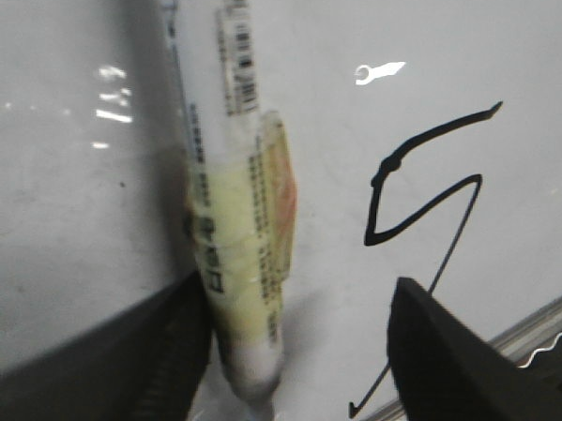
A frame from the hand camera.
- The marker seen at column 240, row 188: lateral and vertical shift needed to align the TCP? Use centimeters. Number only. Count right and up as positive.
= [-1.1, 4.0]
